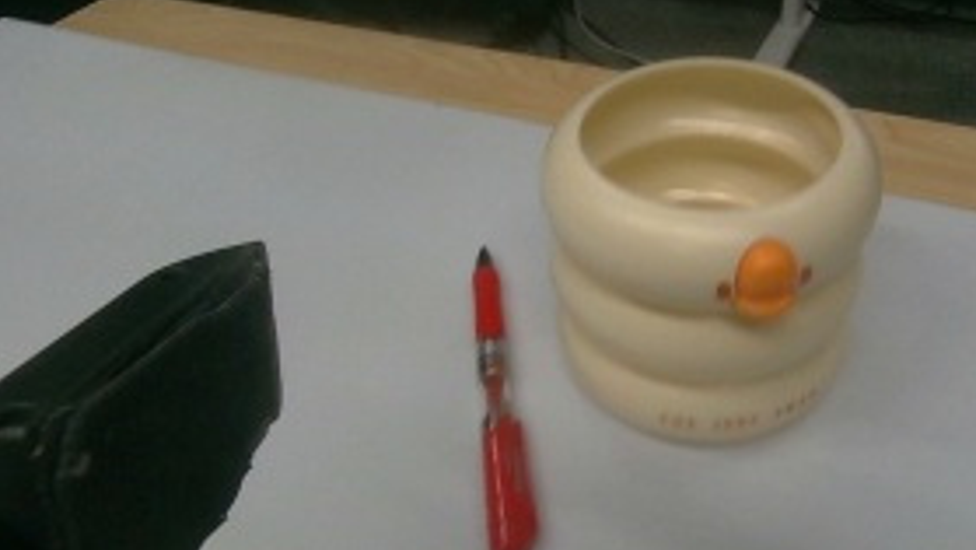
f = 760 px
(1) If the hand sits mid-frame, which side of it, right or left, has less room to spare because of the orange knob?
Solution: right
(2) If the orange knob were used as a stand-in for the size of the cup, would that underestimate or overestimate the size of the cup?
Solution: underestimate
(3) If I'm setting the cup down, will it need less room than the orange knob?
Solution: no
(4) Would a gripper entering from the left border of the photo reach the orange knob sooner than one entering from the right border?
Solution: no
